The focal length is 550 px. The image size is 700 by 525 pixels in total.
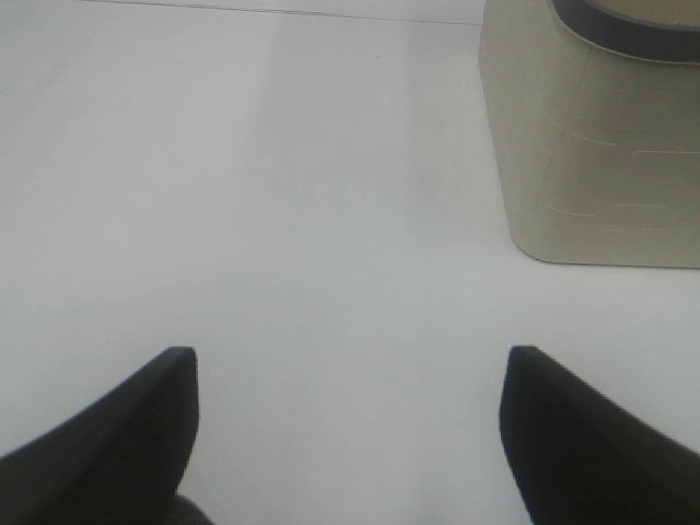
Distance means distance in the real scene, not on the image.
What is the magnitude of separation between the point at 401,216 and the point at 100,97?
1.096 feet

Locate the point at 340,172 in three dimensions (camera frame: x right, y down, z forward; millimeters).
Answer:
(-9, -65, 499)

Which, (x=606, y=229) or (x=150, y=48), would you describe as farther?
(x=150, y=48)

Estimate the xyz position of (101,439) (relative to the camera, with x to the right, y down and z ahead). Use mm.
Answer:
(-36, 28, 80)

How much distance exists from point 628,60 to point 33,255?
429 millimetres

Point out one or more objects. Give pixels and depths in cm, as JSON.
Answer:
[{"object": "beige bin", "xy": [596, 153], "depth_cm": 34.4}]

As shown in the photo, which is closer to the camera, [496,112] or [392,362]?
[392,362]

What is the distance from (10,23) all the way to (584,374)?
0.707m

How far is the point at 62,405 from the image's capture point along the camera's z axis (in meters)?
0.356

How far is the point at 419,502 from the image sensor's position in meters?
0.325

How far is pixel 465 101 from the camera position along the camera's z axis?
57.4 centimetres

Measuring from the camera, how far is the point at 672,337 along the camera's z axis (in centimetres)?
39.9

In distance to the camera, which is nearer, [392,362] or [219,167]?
[392,362]

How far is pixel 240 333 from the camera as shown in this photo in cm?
39.1

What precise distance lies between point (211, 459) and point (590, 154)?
30.1 centimetres

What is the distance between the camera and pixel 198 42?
24.77 inches

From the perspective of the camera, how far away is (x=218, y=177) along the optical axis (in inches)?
19.29

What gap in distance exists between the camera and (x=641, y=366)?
384 mm
